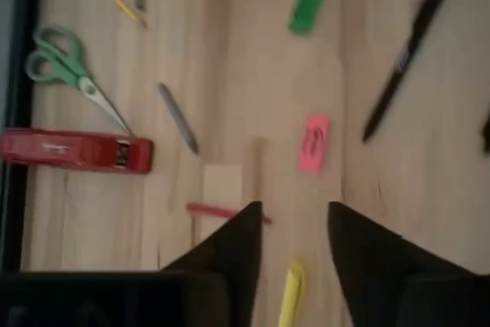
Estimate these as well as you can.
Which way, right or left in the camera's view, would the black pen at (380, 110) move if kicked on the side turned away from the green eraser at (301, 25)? Left.
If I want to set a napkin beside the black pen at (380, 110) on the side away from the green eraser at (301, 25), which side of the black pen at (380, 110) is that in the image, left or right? Right.
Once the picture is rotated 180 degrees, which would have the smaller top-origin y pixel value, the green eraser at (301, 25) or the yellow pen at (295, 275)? The yellow pen.
